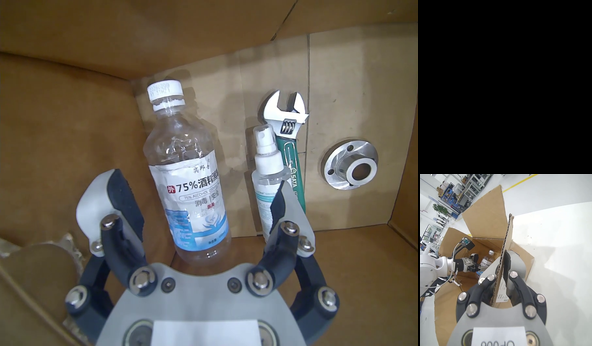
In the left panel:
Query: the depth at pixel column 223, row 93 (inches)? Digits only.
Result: 6.5
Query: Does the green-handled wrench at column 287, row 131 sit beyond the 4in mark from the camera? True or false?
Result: True
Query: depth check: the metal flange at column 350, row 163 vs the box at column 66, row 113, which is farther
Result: metal flange
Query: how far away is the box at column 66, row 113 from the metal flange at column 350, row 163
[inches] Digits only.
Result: 10.3
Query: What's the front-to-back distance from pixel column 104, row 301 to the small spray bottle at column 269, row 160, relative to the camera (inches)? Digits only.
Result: 3.6
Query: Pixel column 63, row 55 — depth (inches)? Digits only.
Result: 3.6
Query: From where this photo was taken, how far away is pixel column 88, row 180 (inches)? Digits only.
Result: 4.6
